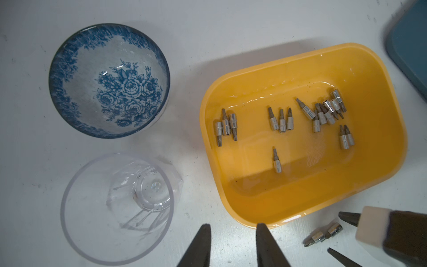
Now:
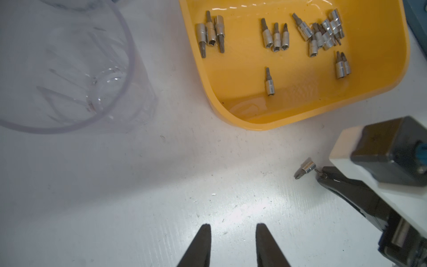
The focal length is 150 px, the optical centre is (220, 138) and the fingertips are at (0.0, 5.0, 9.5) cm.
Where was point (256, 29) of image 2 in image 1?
[264, 115]
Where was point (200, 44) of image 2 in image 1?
[217, 137]
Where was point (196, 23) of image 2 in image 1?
[214, 119]
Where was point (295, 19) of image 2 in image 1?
[299, 103]
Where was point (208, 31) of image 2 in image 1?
[223, 126]
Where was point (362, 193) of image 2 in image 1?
out of view
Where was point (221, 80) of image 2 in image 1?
[234, 163]
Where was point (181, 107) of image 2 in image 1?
[202, 188]
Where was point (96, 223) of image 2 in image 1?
out of view
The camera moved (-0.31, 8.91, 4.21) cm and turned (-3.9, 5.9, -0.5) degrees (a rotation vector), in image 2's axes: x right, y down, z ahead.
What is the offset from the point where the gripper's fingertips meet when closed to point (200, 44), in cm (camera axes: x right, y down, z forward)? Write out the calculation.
Match in image 1: (217, 137)
Lens distortion: small, but non-square pixels can throw off triangulation
Depth by eye ≈ 17.8 cm
Right of the camera ≈ -2.4 cm
Down from the camera ≈ -10.5 cm
Offset = (right, down, depth) − fingertips = (-2.4, -10.5, 17.8) − (0.0, 5.0, 9.5) = (-2.4, -15.5, 8.3) cm
If I closed now, would that point be between the fingertips? no
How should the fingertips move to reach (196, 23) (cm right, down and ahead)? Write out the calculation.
Match in image 1: (214, 119)
Lens distortion: small
With the camera's turn undone = (214, 119) rotated by (3.9, -5.9, 0.5) degrees = (198, 108)
Disparity in y = 108 − 23 = 85 px
Pixels from centre = 108 − 138 = -30 px
Depth = (focal length × move down − pixels from centre × move ahead) ÷ disparity = (150 × 8.91 − (-30) × 4.21) ÷ 85 = (1336.5 − (-126.3)) ÷ 85 = 1462.8 ÷ 85 = 17.2 cm
Right of the camera ≈ -2.8 cm
Down from the camera ≈ -12.4 cm
Offset = (right, down, depth) − fingertips = (-2.8, -12.4, 17.2) − (0.0, 5.0, 9.5) = (-2.8, -17.4, 7.7) cm
If I closed now, would that point be between the fingertips? no
